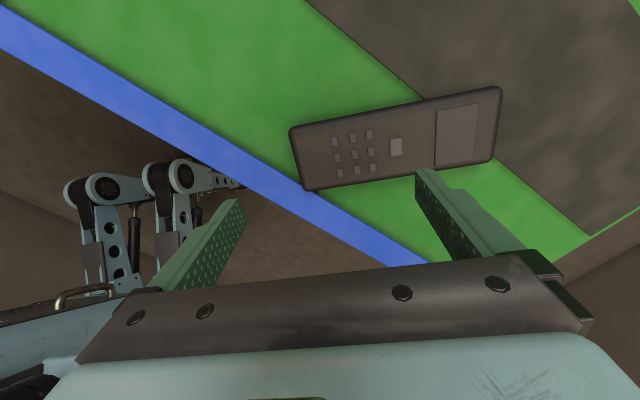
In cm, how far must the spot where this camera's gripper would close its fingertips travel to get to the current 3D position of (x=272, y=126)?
11.8

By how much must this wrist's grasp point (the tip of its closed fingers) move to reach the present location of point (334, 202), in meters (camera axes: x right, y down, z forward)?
(0.013, 0.004, 0.121)

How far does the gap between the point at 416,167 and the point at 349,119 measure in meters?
0.080

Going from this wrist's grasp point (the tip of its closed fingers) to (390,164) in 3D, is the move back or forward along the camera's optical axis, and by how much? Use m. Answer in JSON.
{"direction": "forward", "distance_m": 0.079}

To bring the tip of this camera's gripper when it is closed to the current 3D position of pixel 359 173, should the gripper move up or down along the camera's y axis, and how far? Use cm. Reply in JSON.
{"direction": "up", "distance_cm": 2.5}

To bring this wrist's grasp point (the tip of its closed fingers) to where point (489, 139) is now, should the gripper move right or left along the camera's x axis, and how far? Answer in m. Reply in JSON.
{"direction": "right", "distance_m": 0.150}

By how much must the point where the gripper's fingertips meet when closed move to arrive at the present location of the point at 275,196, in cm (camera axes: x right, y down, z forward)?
(-5.2, -0.3, 11.1)

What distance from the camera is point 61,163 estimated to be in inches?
43.09

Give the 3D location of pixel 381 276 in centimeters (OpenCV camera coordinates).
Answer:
(1.6, 2.0, 6.1)

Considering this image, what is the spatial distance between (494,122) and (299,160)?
0.580 feet

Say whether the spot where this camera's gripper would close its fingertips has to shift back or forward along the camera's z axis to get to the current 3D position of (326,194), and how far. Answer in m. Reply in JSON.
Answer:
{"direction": "forward", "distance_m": 0.116}

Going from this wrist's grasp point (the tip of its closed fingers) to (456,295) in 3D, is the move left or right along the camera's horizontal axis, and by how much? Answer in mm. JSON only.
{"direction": "right", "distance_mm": 27}

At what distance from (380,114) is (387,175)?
0.195 feet

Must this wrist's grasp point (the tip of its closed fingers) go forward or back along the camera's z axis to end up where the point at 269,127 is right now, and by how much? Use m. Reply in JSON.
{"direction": "forward", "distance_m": 0.082}

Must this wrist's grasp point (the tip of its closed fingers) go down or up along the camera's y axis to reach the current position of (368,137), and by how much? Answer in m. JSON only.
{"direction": "up", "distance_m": 0.055}

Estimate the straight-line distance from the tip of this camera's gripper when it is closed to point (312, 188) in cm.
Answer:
9.7

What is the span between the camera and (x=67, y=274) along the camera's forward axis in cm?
108.7

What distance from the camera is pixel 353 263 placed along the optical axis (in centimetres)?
133.0

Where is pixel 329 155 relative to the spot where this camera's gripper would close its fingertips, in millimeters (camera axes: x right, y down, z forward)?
(6, -42, 77)

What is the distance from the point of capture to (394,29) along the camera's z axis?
0.619 ft
